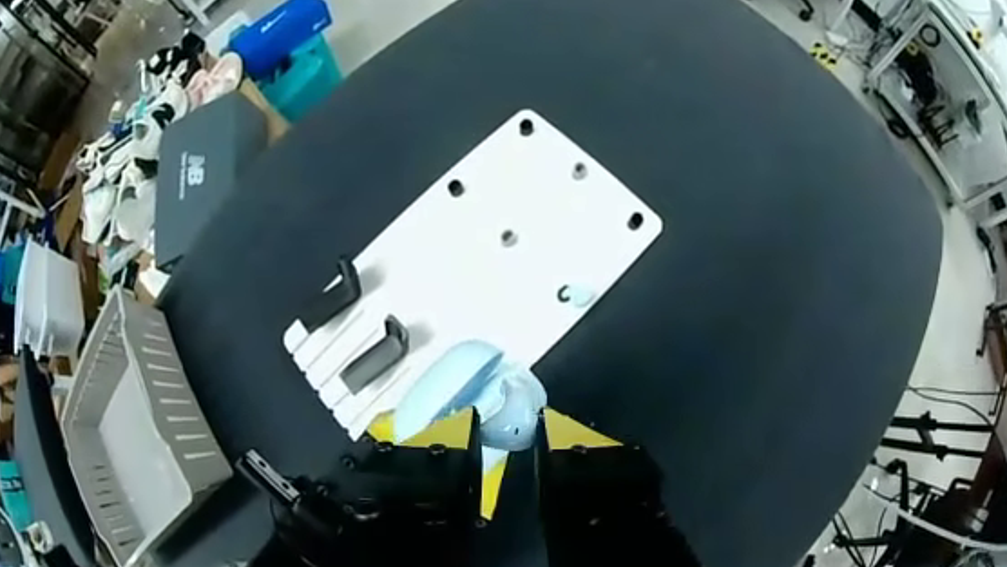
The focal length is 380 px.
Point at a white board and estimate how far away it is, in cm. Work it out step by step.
Location: (527, 220)
Opposite edges: (398, 216), (537, 360)
Size in pixels = sqrt((537 - 398)^2 + (360 - 216)^2) = 200 px
Real size: about 15.9 cm
Distance = focal length * real size / size in pixels = 380 * 15.9 / 200 = 30.2 cm
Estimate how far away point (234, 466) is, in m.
0.27
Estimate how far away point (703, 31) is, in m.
0.34
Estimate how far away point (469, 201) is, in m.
0.30
